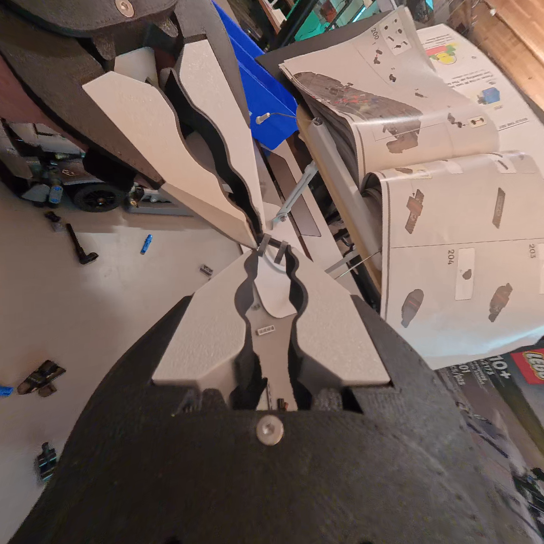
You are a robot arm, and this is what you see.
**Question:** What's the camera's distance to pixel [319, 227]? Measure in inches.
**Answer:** Somewhere near 23.5in.

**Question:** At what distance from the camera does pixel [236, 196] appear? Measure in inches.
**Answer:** 5.4in or so.

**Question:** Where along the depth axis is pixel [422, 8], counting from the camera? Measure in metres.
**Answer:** Depth: 4.314m.

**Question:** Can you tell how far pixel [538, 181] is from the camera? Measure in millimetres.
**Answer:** Maybe 249mm.

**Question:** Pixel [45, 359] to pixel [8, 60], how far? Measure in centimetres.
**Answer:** It's about 18.0cm.

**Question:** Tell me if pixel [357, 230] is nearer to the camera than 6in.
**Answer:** Nope.

